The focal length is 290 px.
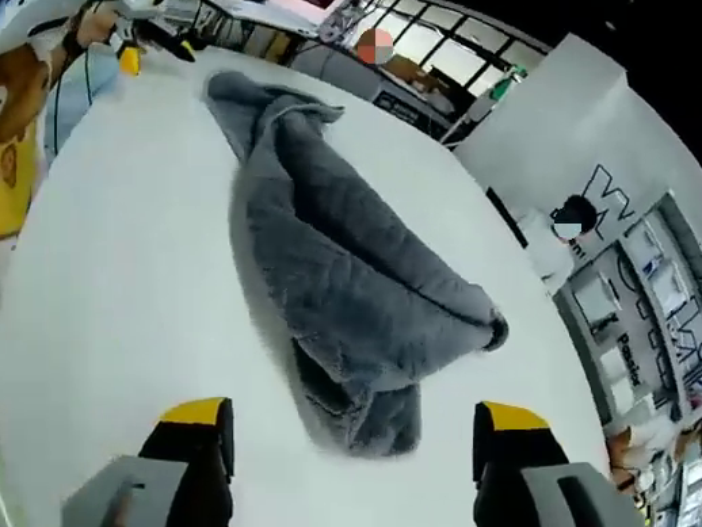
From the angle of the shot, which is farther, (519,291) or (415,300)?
(519,291)

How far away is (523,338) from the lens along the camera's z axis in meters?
0.477

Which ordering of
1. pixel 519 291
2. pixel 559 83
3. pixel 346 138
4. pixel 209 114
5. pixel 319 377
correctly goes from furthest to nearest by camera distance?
pixel 559 83 > pixel 519 291 > pixel 346 138 > pixel 209 114 > pixel 319 377

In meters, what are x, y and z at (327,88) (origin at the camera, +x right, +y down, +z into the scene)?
(-0.070, -0.511, 0.721)

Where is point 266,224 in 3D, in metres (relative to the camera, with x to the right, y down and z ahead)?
(-0.066, -0.031, 0.216)

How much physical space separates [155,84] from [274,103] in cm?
20.7

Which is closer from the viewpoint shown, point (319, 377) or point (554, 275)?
point (319, 377)

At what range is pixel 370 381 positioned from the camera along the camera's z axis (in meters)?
0.174

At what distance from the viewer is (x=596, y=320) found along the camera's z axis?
1650 millimetres

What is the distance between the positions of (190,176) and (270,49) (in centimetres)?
285.4

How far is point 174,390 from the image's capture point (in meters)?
0.138

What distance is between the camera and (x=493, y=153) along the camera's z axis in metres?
2.869

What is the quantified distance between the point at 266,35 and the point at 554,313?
3.195 meters

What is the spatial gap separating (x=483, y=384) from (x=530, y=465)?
1.010ft

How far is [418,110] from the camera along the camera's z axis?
2367mm

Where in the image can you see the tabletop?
(109, 327)

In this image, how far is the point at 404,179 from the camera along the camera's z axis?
567 millimetres

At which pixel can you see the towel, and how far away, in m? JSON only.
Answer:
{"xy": [339, 286], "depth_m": 0.209}

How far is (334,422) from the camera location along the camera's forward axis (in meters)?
0.188
